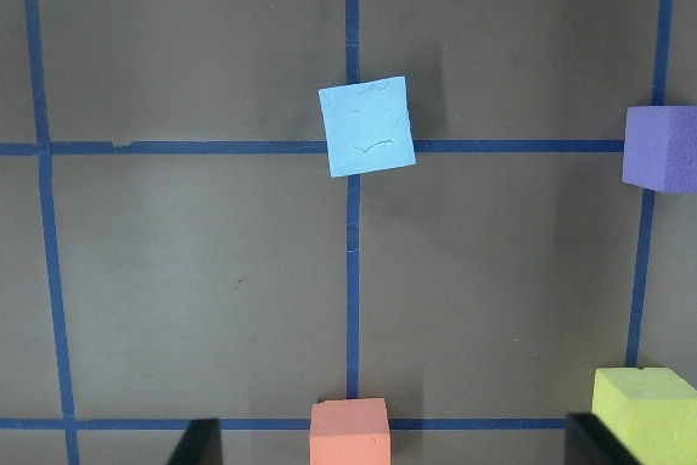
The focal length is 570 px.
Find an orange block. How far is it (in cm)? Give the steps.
Pixel: (350, 451)
Edge pixels: (310, 452), (391, 452)
Apparent size = 391 - 310 = 81 px
Actual size: about 6.0 cm
Distance = focal length * actual size / apparent size = 570 * 6.0 / 81 = 42.2 cm
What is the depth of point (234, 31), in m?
0.43
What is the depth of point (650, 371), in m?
0.47
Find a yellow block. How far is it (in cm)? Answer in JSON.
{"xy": [647, 418], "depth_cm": 41.9}
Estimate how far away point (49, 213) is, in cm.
45.5
